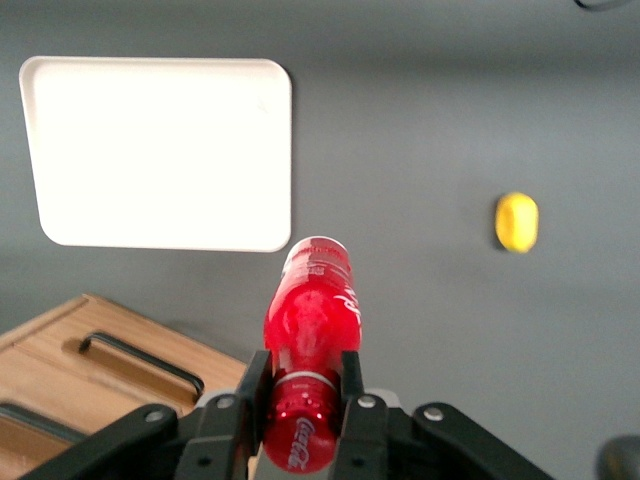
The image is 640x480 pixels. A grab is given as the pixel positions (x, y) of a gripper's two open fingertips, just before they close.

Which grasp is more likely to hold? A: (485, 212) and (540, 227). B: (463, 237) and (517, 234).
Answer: A

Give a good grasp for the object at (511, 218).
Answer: [[486, 223], [540, 220]]

